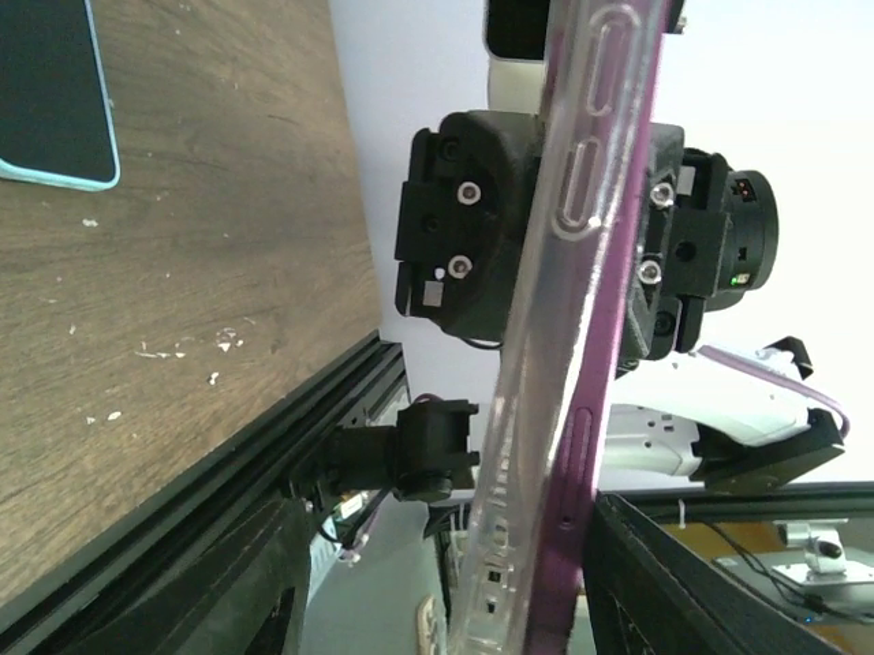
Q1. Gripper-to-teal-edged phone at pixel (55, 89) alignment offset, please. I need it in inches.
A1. The sideways and vertical offset from the gripper's axis to the teal-edged phone at pixel (55, 89) is 7.5 inches left and 2.8 inches up.

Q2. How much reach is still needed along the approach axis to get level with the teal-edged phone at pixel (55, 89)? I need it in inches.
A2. The fingertips would draw even with the teal-edged phone at pixel (55, 89) after a forward move of 8.4 inches.

